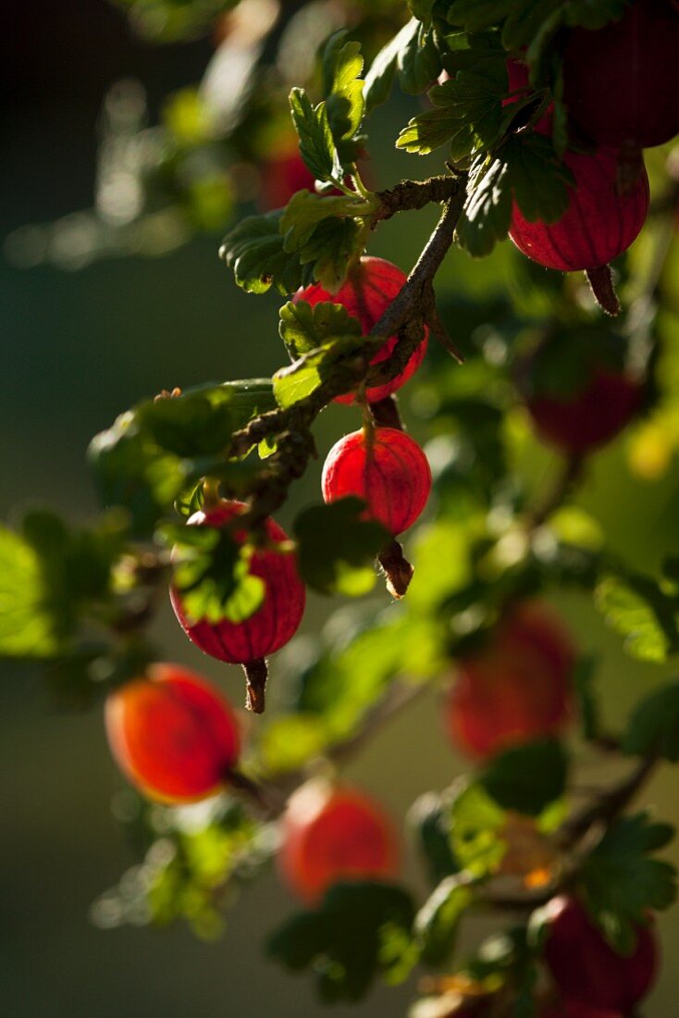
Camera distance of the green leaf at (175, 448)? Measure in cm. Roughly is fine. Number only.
24
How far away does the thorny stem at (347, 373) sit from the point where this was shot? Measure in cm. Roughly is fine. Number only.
24
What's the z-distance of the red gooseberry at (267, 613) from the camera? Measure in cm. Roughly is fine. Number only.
24
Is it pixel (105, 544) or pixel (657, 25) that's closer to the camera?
pixel (657, 25)
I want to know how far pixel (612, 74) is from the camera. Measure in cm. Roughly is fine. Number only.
24
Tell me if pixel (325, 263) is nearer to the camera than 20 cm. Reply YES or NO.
NO
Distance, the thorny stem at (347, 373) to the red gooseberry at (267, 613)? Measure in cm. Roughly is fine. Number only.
3
